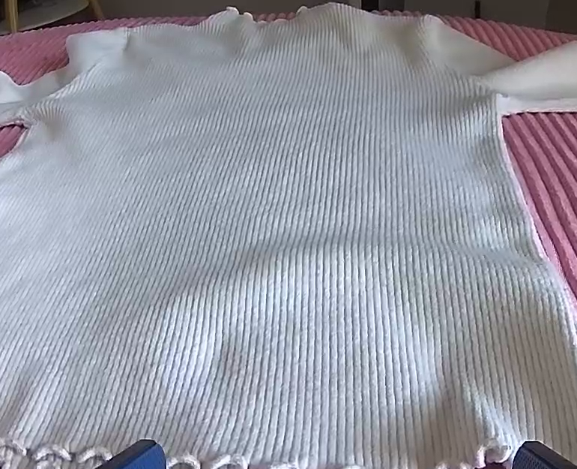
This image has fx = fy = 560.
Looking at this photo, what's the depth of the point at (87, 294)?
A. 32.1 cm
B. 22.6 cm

A

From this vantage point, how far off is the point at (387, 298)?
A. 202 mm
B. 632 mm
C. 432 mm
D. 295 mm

D

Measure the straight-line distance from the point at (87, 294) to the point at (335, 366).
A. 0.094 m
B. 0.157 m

B

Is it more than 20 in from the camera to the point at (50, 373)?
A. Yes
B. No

B

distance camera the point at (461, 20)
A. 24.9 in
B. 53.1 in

A

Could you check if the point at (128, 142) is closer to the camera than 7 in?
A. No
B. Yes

A

